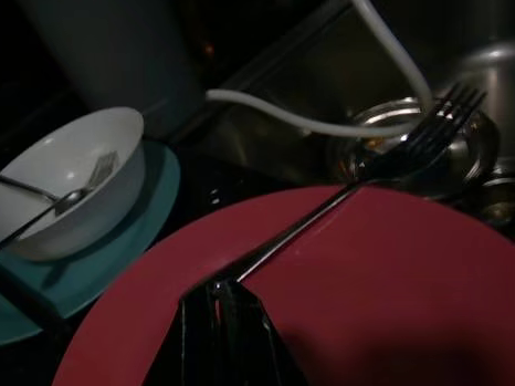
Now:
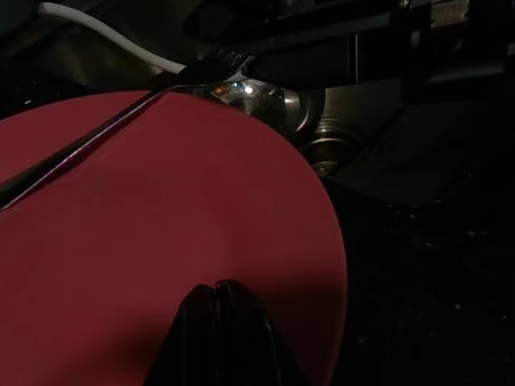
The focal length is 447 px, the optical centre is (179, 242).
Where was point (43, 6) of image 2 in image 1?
[208, 93]
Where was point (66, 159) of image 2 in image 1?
[268, 254]
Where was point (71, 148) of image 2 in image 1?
[270, 244]
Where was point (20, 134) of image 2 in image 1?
[221, 229]
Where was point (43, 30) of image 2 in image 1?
[207, 114]
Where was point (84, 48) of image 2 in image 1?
[242, 123]
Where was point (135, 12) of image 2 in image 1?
[285, 83]
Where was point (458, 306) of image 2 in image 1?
out of view
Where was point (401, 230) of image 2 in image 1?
out of view
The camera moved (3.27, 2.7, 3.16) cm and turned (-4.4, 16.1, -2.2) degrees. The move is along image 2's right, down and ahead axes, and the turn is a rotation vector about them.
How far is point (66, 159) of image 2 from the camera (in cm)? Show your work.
Match in image 1: (268, 254)
Lens distortion: small
Corrected for the turn = (268, 254) rotated by (4.4, -16.1, 2.2) degrees = (141, 220)
Shift in x = 141 - 66 = 75 px
Pixels from centre = 141 - 179 = -38 px
Depth = (focal length * move right - pixels from centre * move ahead) / shift = (447 * 3.27 - (-38) * 3.16) / 75 = (1461.69 - (-120.08)) / 75 = 1581.77 / 75 = 21.1 cm
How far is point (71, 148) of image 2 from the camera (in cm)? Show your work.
Match in image 1: (270, 244)
Lens distortion: small
Corrected for the turn = (270, 244) rotated by (4.4, -16.1, 2.2) degrees = (144, 211)
Shift in x = 144 - 71 = 73 px
Pixels from centre = 144 - 179 = -35 px
Depth = (focal length * move right - pixels from centre * move ahead) / shift = (447 * 3.27 - (-35) * 3.16) / 73 = (1461.69 - (-110.6)) / 73 = 1572.29 / 73 = 21.5 cm
